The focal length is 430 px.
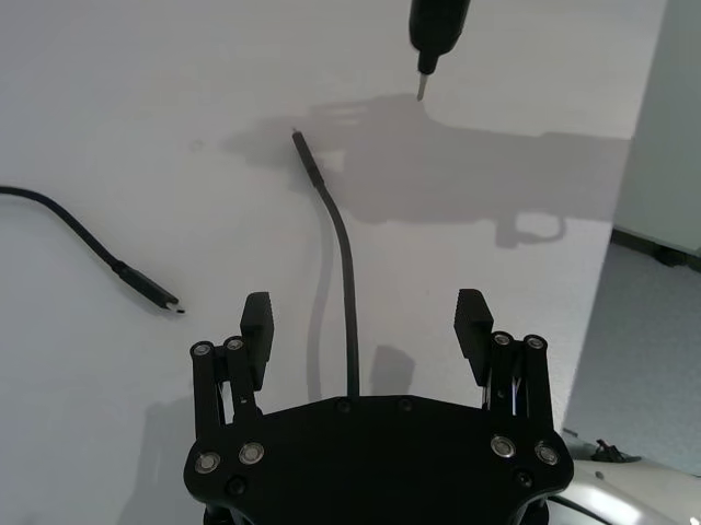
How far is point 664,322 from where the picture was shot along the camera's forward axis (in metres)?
1.291

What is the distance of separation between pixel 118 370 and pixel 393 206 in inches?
6.42

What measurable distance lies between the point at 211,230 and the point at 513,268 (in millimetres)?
165

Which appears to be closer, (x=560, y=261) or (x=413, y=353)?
(x=413, y=353)

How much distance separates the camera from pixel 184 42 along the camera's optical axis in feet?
1.025

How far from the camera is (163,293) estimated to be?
0.194m

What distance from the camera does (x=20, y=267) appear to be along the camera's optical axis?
0.207 metres

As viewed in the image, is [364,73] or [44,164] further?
[364,73]

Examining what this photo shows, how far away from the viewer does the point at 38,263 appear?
20.9cm

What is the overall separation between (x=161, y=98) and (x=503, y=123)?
230mm

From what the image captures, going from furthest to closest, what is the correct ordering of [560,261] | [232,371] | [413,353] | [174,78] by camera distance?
[174,78] → [560,261] → [413,353] → [232,371]

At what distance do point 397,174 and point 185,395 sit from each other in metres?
0.170

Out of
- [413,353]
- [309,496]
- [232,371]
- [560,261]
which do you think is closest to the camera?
[309,496]

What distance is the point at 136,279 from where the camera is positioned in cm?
19.5

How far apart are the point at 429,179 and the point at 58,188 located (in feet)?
0.683

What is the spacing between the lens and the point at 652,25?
38.1cm

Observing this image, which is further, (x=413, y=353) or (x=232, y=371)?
(x=413, y=353)

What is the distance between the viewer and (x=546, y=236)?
253mm

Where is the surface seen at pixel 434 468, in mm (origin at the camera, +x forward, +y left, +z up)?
(97, -19, -47)

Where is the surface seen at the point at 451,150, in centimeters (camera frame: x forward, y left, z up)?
(28.2, -6.7, 7.5)

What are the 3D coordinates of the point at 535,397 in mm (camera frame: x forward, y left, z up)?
(126, -55, -39)

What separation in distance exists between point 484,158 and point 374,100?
0.087m

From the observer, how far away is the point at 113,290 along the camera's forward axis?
0.204 meters
